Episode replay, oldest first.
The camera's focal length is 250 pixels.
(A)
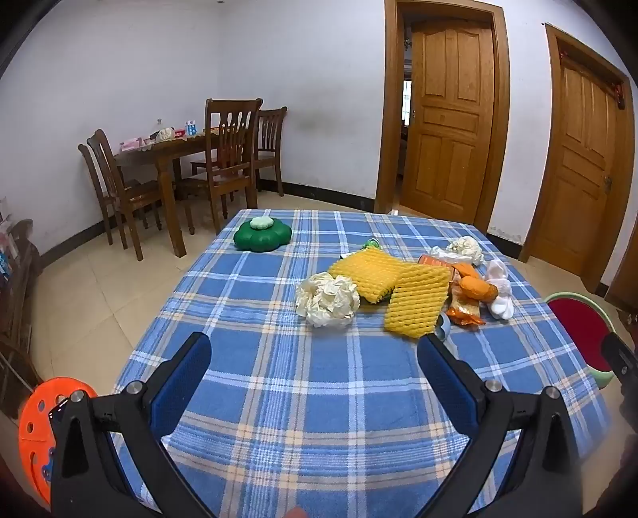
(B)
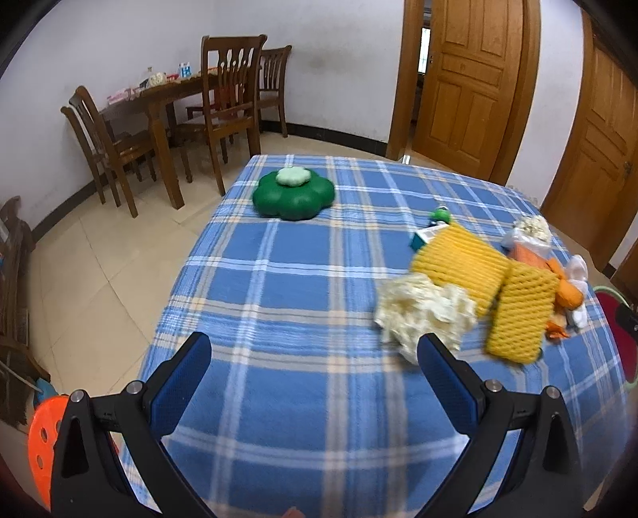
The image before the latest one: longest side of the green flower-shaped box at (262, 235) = 9.5 centimetres.
